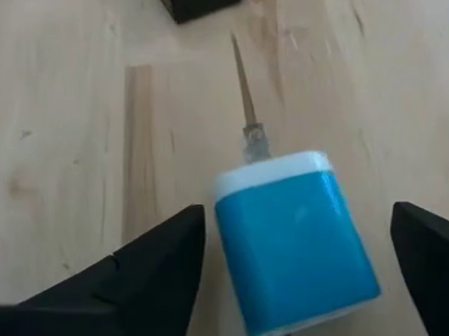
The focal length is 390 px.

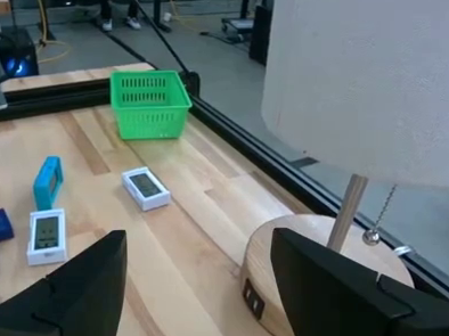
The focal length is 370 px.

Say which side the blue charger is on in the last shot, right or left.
Left.

